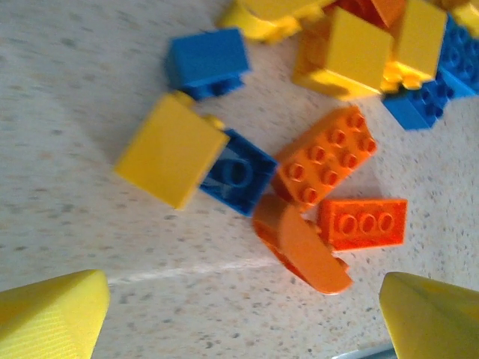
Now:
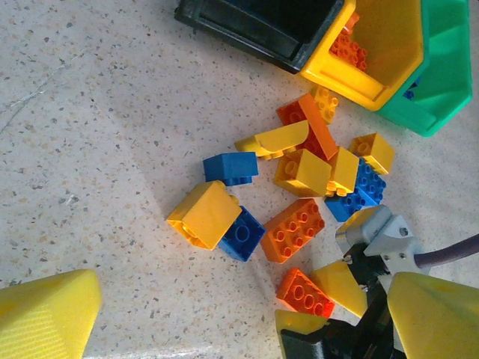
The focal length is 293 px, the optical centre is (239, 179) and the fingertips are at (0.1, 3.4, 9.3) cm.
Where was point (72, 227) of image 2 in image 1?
out of view
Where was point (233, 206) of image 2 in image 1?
[208, 131]
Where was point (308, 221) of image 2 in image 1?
[347, 144]
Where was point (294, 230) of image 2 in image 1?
[322, 160]
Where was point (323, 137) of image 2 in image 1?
out of view
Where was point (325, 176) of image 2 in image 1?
[379, 57]
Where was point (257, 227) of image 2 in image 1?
[263, 160]
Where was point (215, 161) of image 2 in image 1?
[173, 58]
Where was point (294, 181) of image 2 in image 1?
[323, 73]
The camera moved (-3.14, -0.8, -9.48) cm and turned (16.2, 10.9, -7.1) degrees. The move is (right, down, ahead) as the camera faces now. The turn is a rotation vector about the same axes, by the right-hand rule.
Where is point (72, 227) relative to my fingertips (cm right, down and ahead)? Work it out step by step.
In image 1: out of view, so can't triangulate
Depth ~ 18.5 cm
Right of the camera ~ -10.7 cm
Down from the camera ~ 3.1 cm
Offset = (right, down, depth) - fingertips = (-10.7, 3.1, 18.5) - (0.1, 3.4, 9.3) = (-10.8, -0.3, 9.2) cm
Would closing now pinch that exact spot? no
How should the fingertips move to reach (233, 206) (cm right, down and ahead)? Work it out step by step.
In image 1: (208, 131)
Lens distortion: small
With the camera's turn undone = (208, 131) rotated by (-16.2, -10.9, 7.1) degrees = (151, 207)
Shift in x = 151 - 233 = -82 px
Pixels from centre = 151 - 239 = -88 px
Depth = (focal length * move right - pixels from centre * move ahead) / shift = (293 * (-3.14) - (-88) * (-9.48)) / (-82) = (-920.02 - 834.24) / (-82) = -1754.26 / (-82) = 21.4 cm
Right of the camera = (x - centre x) * depth / focal length = (233 - 239) * 21.4 / 293 = -0.4 cm
Down from the camera = (y - centre y) * depth / focal length = (206 - 179) * 21.4 / 293 = 2.0 cm
Offset = (right, down, depth) - fingertips = (-0.4, 2.0, 21.4) - (0.1, 3.4, 9.3) = (-0.5, -1.4, 12.1) cm
Would closing now pinch that exact spot? no
